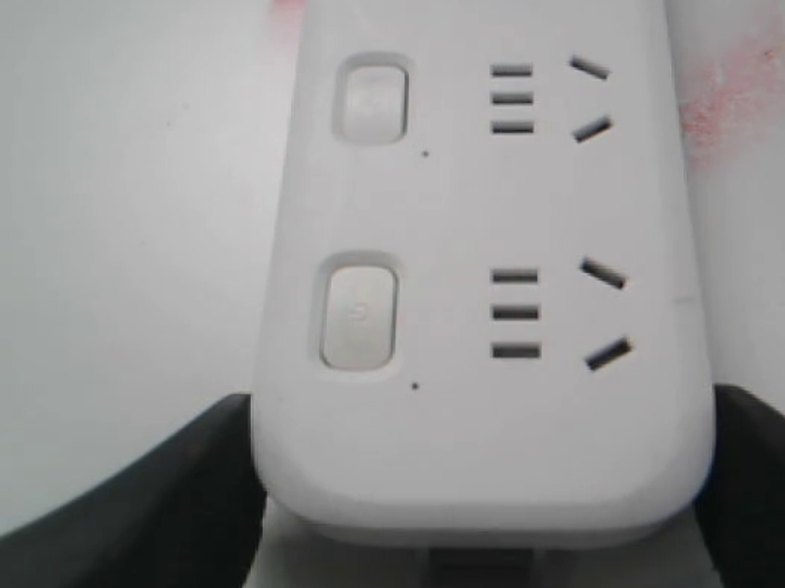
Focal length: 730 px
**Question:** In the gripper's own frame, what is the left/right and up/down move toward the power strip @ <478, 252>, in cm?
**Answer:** Left 0.1 centimetres / up 3.6 centimetres.

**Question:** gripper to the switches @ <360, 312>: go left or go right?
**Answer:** Left.

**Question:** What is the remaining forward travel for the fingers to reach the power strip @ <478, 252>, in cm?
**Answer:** 0.5 centimetres.

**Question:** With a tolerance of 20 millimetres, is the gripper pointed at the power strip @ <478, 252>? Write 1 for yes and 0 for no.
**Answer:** 0

